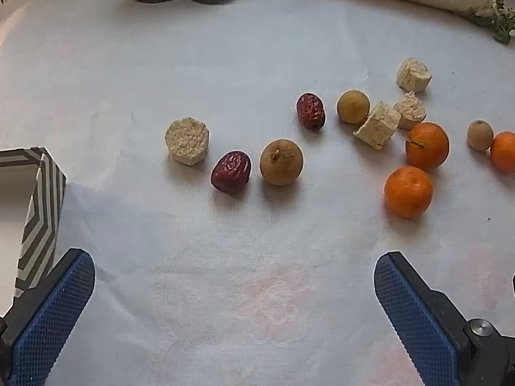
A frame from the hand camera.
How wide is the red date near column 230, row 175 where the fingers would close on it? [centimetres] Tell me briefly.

2.1 cm

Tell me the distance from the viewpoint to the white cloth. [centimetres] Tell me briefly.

Somewhere near 14.9 cm.

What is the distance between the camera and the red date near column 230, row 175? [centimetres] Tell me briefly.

Maybe 19.6 cm.

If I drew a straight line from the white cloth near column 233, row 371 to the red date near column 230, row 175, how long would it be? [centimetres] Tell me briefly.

Estimated: 10.9 cm.

